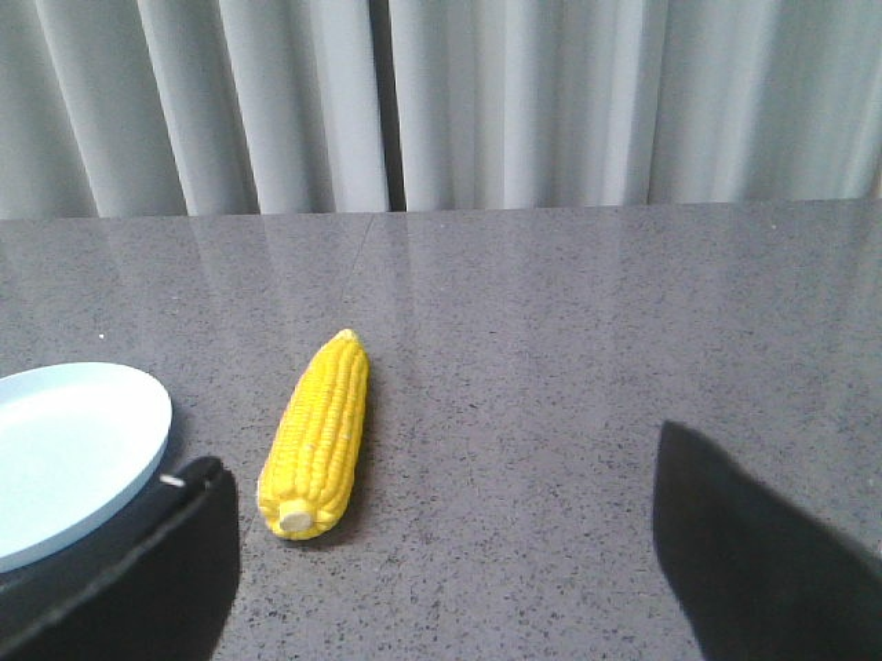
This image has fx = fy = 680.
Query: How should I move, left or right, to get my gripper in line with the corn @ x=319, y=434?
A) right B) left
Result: B)
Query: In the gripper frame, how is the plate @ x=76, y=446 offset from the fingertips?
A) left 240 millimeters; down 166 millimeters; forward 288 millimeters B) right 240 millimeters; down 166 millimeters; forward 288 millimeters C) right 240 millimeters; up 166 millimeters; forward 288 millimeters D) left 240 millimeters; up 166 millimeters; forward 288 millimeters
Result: A)
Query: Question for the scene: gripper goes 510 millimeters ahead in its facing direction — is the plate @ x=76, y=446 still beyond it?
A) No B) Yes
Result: A)
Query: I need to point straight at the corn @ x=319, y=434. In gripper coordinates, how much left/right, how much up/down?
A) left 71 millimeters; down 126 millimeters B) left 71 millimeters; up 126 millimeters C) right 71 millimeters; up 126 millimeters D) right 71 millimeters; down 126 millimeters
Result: A)
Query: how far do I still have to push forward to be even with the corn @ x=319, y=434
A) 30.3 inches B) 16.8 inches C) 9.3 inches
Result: C)
